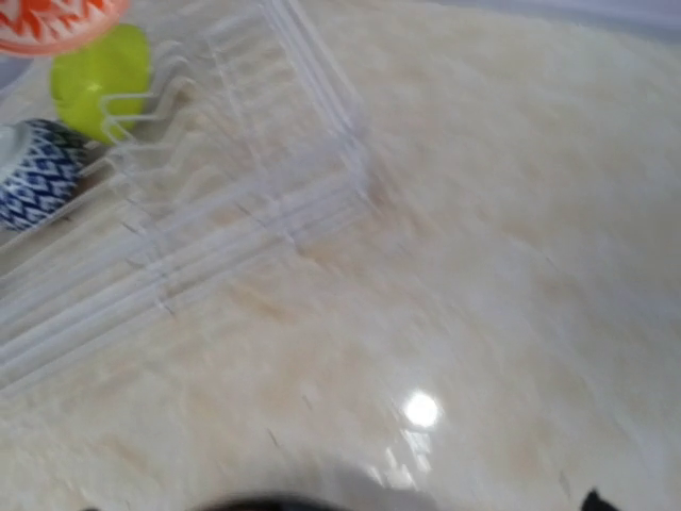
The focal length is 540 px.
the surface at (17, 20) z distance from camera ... 314 millimetres
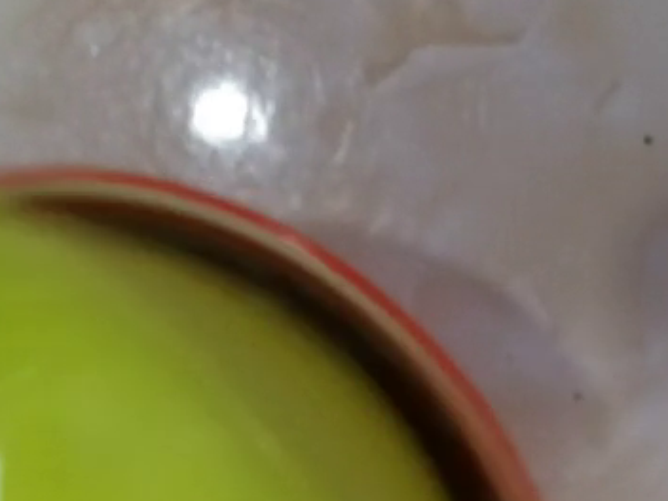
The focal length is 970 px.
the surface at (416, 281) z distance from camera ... 163 millimetres
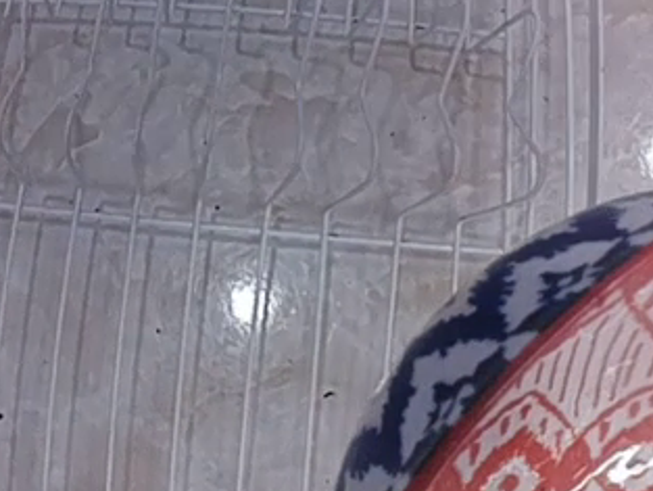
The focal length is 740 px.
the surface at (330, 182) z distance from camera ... 362 millimetres
